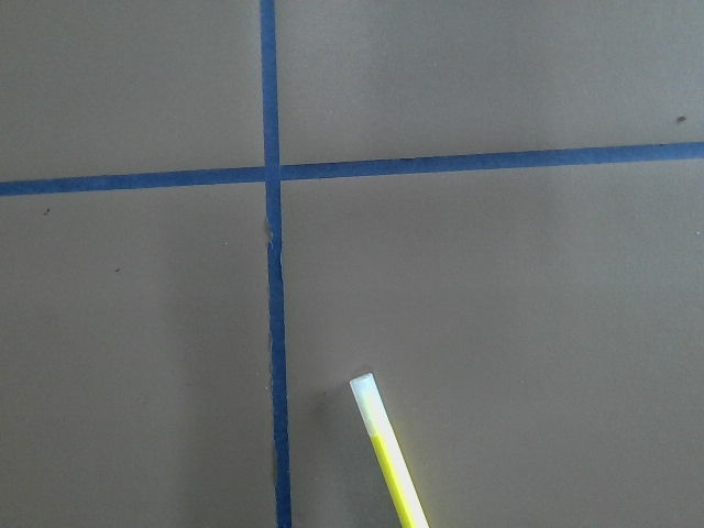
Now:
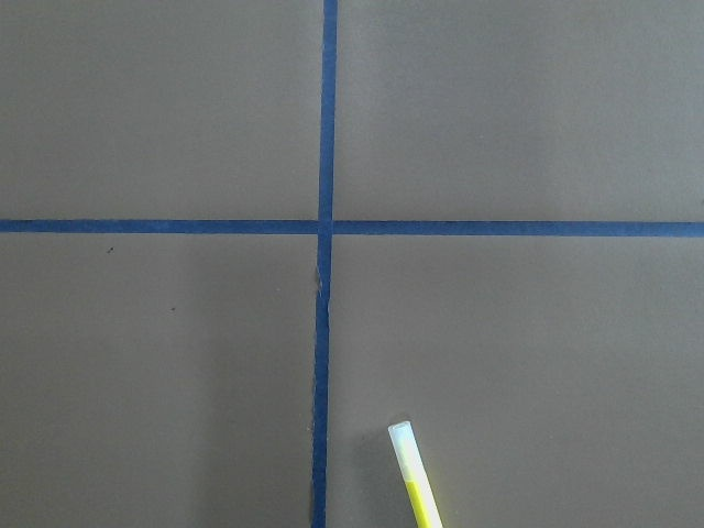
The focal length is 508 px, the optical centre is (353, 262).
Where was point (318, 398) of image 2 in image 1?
[275, 355]
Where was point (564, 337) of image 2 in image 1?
[533, 275]
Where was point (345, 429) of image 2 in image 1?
[306, 386]
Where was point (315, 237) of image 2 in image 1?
[262, 184]
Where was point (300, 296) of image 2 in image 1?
[251, 249]
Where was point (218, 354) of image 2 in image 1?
[167, 315]
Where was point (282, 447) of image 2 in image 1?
[240, 408]
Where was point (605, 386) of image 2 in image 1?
[578, 325]
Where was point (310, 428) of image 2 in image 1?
[269, 387]
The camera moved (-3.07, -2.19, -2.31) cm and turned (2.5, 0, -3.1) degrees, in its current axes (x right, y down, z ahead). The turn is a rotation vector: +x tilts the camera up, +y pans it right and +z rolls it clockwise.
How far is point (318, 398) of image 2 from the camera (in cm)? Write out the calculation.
Same point in image 1: (275, 355)
Lens distortion: small
Without the rotation = (275, 355) rotated by (-2.5, 0, 3.1) degrees = (269, 374)
Shift in x = 269 − 318 = -49 px
Pixels from centre = 269 − 353 = -84 px
Depth = (focal length × move right − pixels from centre × move ahead) ÷ shift = (508 × (-3.07) − (-84) × (-2.31)) ÷ (-49) = (-1559.56 − 194.04) ÷ (-49) = -1753.6 ÷ (-49) = 35.8 cm
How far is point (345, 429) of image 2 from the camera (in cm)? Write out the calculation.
Same point in image 1: (306, 386)
Lens distortion: small
Without the rotation = (306, 386) rotated by (-2.5, 0, 3.1) degrees = (298, 407)
Shift in x = 298 − 345 = -47 px
Pixels from centre = 298 − 353 = -55 px
Depth = (focal length × move right − pixels from centre × move ahead) ÷ shift = (508 × (-3.07) − (-55) × (-2.31)) ÷ (-47) = (-1559.56 − 127.05) ÷ (-47) = -1686.61 ÷ (-47) = 35.9 cm
